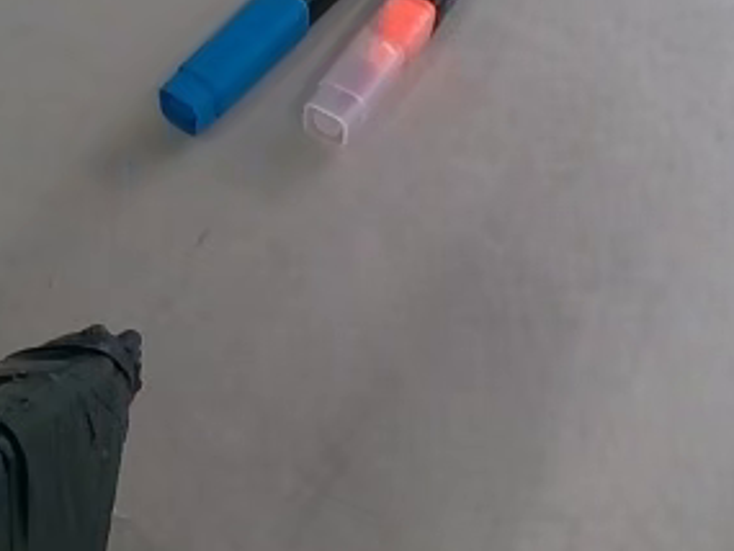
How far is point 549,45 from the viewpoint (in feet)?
0.615

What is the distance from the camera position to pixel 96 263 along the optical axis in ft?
0.514

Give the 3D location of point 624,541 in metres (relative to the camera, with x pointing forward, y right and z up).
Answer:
(0.137, 0.035, -0.036)

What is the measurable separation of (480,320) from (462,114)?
1.62 inches

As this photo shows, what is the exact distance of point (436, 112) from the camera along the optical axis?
17.7 centimetres

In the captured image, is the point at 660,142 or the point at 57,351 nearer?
the point at 57,351

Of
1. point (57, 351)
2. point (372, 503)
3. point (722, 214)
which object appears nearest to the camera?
point (57, 351)

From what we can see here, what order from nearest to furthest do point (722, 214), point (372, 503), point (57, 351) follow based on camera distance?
point (57, 351) < point (372, 503) < point (722, 214)

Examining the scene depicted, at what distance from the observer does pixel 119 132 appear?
0.170 m

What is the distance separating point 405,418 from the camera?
0.477ft

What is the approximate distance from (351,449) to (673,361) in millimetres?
51

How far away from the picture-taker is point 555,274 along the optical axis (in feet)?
0.528

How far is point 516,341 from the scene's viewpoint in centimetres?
15.4

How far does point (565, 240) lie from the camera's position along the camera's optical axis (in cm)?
16.4

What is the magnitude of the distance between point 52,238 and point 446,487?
7.2cm

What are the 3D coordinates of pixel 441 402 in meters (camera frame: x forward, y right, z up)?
(0.147, 0.011, -0.018)

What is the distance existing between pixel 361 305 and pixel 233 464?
0.105 ft

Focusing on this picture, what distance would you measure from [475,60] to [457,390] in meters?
0.066

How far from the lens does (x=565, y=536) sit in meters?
0.137

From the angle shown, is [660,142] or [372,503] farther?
[660,142]

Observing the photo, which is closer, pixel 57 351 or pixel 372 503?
pixel 57 351

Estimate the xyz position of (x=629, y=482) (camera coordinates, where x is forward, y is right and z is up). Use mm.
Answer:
(142, 37, -29)
